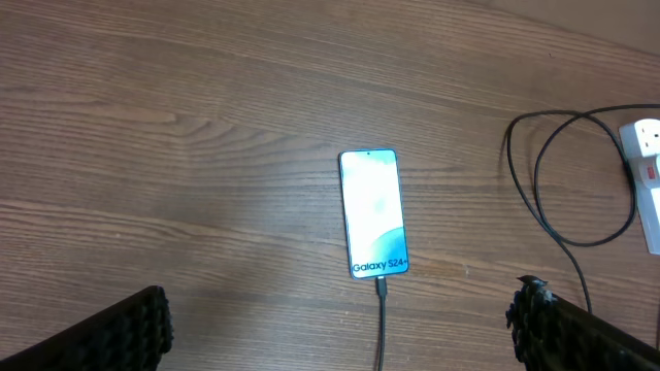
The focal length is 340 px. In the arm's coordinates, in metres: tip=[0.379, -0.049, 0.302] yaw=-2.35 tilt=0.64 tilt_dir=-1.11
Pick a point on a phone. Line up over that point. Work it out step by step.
Phone: at (367, 165)
Spot straight below the gripper: (268, 250)
Offset right in the image ≈ 0.118 m
Offset up in the image ≈ 0.105 m
Image right, in the arm's axes = (cos(yaw), sin(yaw)) = (cos(-2.35), sin(-2.35)) = (-0.703, -0.711)
Image up, in the arm's axes = (-sin(yaw), cos(yaw)) = (0.711, -0.703)
Move = offset right · image right + offset up · image up = 0.118 · (-0.703, -0.711) + 0.105 · (0.711, -0.703) = (-0.008, -0.158) m
Goal = tip + move = (0.379, -0.049) + (-0.008, -0.158) = (0.371, -0.207) m
Length of the move = √((-0.008)² + (-0.158)²) = 0.158 m
Already lined up (within 0.02 m)? 0.158 ≥ 0.02, so no
